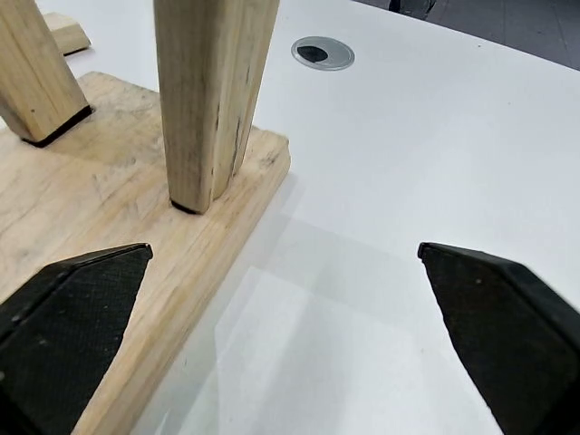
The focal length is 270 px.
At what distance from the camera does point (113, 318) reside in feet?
0.255

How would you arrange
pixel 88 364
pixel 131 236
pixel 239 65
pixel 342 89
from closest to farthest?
pixel 88 364 → pixel 239 65 → pixel 131 236 → pixel 342 89

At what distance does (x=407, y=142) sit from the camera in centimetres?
20.6

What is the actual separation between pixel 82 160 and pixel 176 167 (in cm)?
6.4

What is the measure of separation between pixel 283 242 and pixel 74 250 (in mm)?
95

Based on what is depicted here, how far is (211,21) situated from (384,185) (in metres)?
0.141

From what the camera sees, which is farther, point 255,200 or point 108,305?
point 255,200

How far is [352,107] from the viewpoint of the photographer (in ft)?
0.729

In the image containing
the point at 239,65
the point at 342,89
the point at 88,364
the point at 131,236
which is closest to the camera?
the point at 88,364

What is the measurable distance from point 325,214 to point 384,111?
11.7 cm

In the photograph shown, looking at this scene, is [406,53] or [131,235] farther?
[406,53]

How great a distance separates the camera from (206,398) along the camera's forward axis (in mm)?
112

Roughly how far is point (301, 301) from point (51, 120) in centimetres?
15.8

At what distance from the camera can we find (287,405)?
11.4 cm

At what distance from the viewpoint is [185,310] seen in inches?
4.54

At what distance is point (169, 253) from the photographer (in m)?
0.118

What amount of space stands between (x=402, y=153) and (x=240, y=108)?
0.449ft

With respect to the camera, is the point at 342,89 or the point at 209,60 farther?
the point at 342,89

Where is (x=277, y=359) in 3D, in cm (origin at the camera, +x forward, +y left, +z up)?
(12.3, 0.4, -5.6)

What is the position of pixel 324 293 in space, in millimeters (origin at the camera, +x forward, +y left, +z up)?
(141, -19, -30)

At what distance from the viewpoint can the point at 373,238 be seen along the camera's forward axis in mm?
161

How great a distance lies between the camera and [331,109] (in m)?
0.219

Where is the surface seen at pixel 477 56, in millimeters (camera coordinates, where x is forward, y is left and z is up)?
(284, -197, 184)
